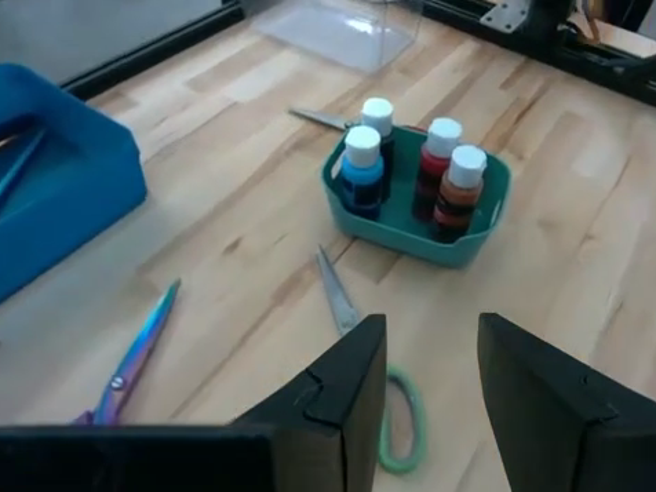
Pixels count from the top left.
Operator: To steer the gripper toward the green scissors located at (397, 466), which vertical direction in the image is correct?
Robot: Down.
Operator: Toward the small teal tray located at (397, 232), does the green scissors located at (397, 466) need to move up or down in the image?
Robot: Up.
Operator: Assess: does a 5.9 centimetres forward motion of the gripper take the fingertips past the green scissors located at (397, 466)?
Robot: No.
